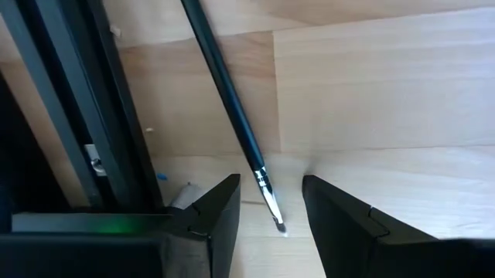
1. How far are the fingers' ends from the thin dark paintbrush at (231, 108) (centimeters)? Format: JSON
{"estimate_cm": 4.0}
2. The black frame rail at (85, 116) left of the gripper? Format: JSON
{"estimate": true}
3. For the tool to point directly at the black frame rail at (85, 116), does it move up or down in the camera picture? Format: JSON
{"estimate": "up"}
